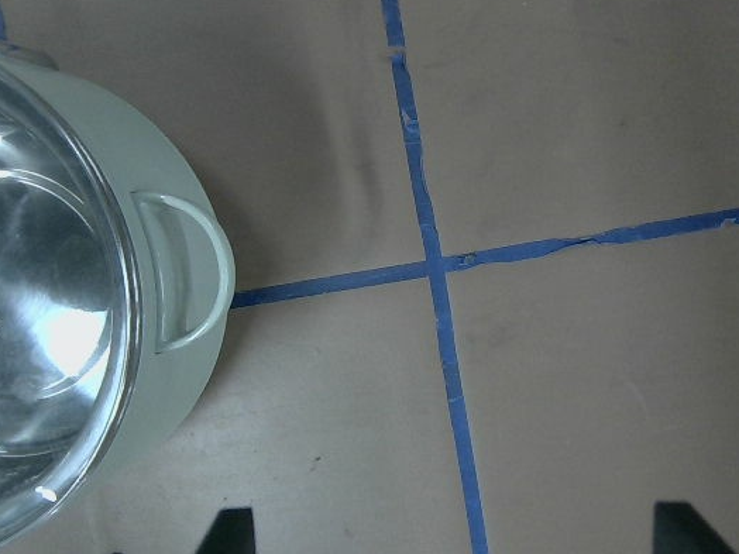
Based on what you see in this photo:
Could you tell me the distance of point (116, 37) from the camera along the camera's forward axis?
0.406 metres

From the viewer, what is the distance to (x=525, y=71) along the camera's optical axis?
382 millimetres

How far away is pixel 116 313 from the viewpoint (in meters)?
0.288

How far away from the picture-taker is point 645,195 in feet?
1.248

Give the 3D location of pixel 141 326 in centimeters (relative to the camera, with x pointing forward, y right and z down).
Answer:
(28.5, -9.7, 2.1)

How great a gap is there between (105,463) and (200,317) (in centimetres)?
7.7

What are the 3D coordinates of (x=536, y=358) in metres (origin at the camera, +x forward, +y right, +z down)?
(0.396, 0.102, 0.050)

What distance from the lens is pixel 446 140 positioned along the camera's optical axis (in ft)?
1.281

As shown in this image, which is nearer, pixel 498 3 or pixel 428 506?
pixel 498 3

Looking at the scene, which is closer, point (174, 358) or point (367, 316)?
point (174, 358)

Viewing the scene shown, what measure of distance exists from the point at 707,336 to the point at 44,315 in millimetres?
387

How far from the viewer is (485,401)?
0.401 m

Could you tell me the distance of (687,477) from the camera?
392 millimetres

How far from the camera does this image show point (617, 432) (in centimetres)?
39.4

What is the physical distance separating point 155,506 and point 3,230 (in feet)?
0.640

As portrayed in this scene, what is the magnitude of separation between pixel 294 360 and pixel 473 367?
111 mm

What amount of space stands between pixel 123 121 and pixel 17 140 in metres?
0.075

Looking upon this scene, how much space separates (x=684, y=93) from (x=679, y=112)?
0.036ft

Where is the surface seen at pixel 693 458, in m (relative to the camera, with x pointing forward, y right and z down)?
(0.390, 0.197, 0.111)

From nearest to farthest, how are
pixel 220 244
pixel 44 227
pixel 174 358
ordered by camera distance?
pixel 220 244, pixel 174 358, pixel 44 227

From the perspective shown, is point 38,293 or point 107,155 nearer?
point 107,155

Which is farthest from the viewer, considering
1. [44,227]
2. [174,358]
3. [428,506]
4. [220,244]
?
[428,506]

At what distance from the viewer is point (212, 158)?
1.333ft
